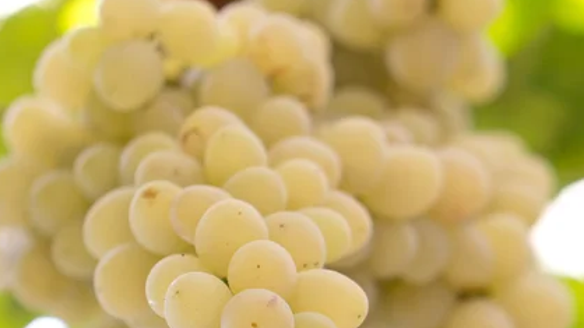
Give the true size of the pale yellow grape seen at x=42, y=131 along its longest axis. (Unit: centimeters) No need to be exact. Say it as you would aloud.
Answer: two centimetres
